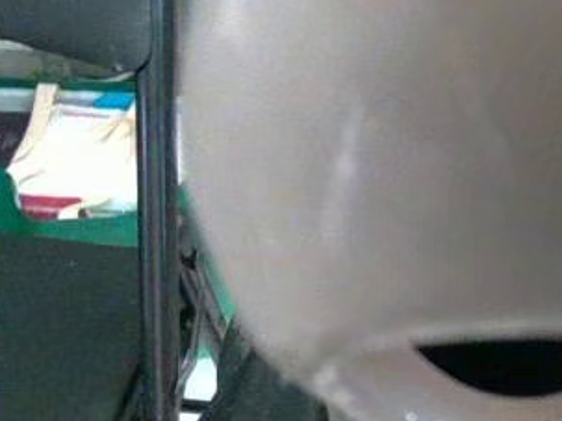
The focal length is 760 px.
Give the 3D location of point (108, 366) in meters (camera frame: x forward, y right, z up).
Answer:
(0.478, -0.106, -0.097)

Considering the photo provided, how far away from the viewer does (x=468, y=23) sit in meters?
0.055

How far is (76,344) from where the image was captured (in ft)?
1.610

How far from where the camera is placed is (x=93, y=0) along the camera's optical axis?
39.3 cm

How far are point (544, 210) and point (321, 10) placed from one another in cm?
2.3

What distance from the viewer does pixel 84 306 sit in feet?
1.694

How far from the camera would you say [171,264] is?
1.412ft

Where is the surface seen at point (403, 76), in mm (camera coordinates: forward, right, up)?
(57, 9, 10)

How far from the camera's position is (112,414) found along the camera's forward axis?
1.485 ft

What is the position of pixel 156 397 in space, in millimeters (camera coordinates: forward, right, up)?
(443, -72, -109)

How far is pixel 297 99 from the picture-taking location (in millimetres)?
62

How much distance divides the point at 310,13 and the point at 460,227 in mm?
20

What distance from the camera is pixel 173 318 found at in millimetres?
442

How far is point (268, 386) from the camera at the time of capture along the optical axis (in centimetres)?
6.9
